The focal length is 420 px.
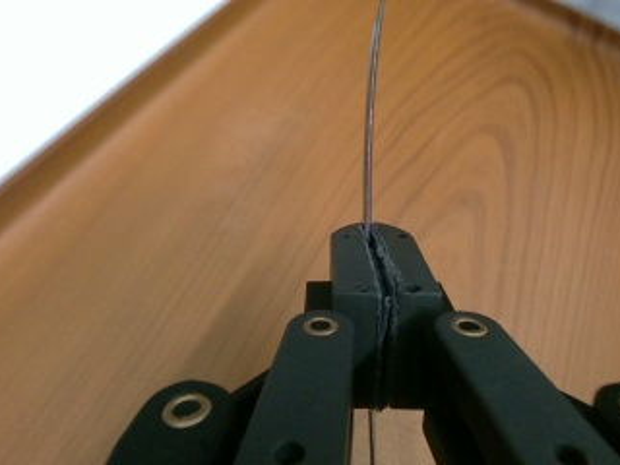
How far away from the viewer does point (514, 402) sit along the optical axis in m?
0.053

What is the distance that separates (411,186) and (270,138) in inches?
2.53

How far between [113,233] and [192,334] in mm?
47

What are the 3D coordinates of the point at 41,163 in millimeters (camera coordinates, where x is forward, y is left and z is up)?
(151, 94, 24)

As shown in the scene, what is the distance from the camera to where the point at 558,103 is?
0.735 feet

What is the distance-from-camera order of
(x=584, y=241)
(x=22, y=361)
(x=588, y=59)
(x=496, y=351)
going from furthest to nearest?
(x=588, y=59), (x=584, y=241), (x=22, y=361), (x=496, y=351)

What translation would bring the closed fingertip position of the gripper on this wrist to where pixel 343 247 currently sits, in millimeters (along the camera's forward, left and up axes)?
(-7, 7, 4)

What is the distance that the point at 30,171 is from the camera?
14.9 centimetres

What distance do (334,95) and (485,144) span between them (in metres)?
0.077

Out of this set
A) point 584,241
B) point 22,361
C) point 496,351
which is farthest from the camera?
point 584,241

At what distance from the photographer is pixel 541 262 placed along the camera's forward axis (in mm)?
171

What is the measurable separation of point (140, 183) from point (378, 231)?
9.6 centimetres

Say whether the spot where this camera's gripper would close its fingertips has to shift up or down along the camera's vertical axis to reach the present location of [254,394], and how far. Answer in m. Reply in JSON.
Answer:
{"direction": "down", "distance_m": 0.018}

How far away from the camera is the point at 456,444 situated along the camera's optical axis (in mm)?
65

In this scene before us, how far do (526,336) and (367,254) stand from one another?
3.66 inches

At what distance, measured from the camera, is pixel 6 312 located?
13.4cm

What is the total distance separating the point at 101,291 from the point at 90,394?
32 mm

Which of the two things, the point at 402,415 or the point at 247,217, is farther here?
the point at 247,217

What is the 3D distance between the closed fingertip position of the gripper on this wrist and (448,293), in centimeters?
6.0

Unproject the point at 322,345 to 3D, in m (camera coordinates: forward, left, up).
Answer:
(0.068, -0.002, -0.018)

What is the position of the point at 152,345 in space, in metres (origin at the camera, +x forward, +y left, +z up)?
(0.135, 0.050, -0.036)

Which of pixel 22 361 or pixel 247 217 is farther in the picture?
pixel 247 217

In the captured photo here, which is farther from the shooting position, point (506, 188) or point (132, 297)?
point (506, 188)

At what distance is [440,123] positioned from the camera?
0.664 ft

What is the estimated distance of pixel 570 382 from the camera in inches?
5.79

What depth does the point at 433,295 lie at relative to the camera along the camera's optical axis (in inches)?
3.16

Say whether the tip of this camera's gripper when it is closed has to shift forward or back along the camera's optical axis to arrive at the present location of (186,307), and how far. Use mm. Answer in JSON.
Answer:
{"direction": "forward", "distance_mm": 29}
